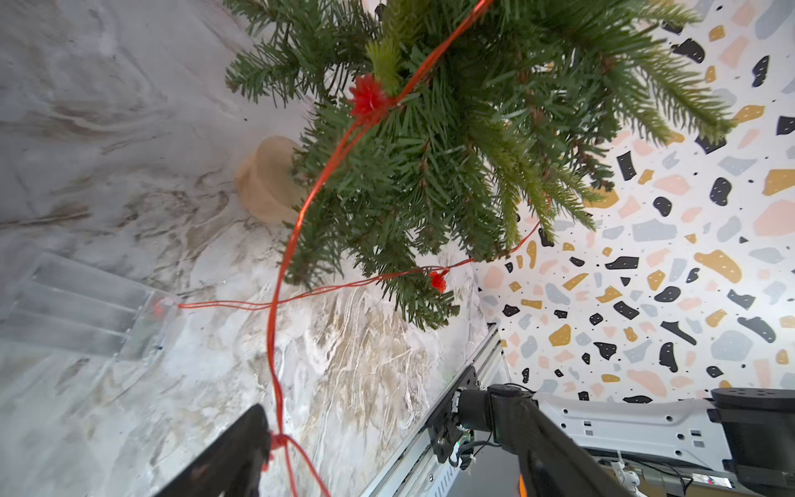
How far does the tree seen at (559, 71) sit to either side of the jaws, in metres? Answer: Probably 0.08 m right.
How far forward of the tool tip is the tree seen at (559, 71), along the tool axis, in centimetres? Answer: Looks like 10 cm.
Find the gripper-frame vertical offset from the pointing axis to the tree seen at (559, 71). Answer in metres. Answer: Go 0.10 m up.
